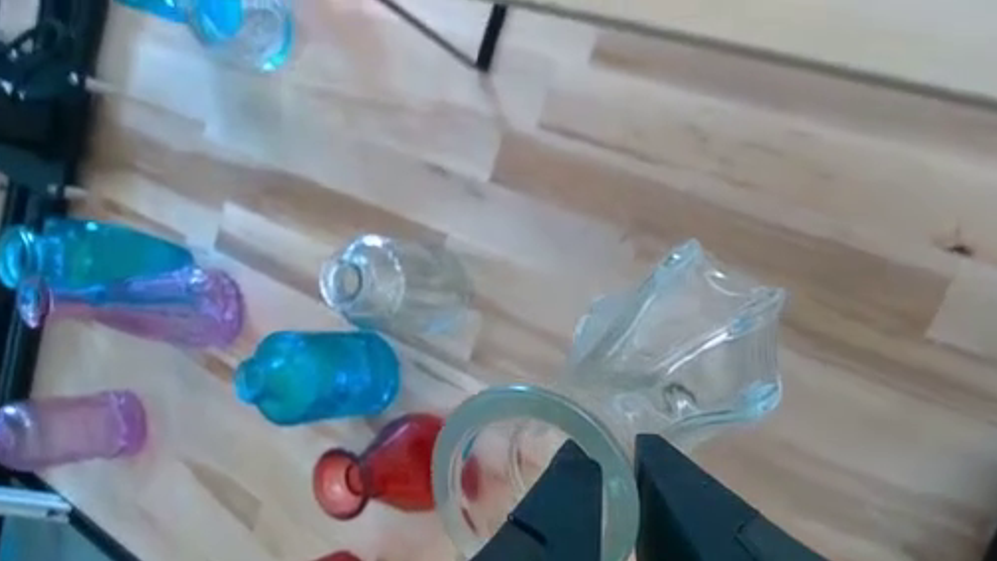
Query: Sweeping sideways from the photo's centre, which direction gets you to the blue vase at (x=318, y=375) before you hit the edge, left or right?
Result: left
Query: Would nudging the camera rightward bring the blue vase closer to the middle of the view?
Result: no
